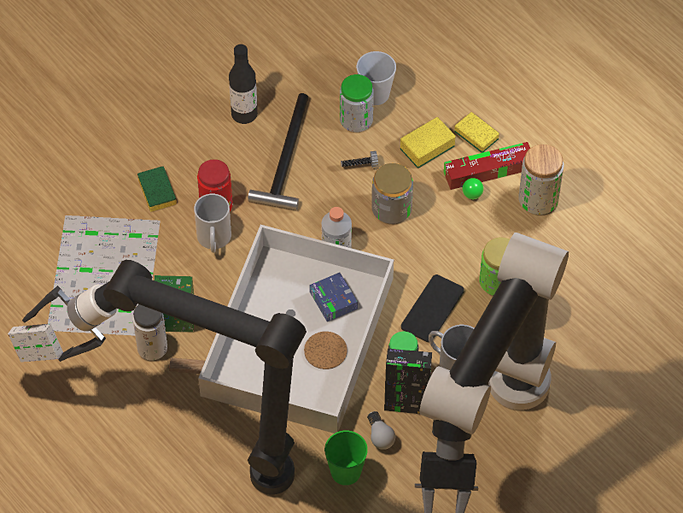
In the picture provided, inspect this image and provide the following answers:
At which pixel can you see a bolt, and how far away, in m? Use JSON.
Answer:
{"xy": [363, 161], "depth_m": 4.830}

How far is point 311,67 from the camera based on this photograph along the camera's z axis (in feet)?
16.415

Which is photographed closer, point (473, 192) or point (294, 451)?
point (294, 451)

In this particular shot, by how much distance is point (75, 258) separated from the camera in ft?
15.469

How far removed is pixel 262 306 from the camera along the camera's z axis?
464.5 cm

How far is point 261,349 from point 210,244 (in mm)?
764

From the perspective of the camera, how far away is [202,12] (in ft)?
16.710

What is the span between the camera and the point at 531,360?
4.391 metres

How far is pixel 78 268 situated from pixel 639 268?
3.983 feet

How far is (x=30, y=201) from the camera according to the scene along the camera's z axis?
15.741ft

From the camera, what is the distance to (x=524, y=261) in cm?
409.4

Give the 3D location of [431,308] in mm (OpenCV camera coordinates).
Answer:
(193, 110, 4637)

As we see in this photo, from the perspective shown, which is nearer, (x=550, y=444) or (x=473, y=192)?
(x=550, y=444)

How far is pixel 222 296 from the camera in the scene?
15.298 feet

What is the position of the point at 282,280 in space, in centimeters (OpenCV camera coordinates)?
(-12.8, 5.1, 468.2)

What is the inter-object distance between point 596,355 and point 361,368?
1.632 feet

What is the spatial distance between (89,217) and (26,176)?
185 mm
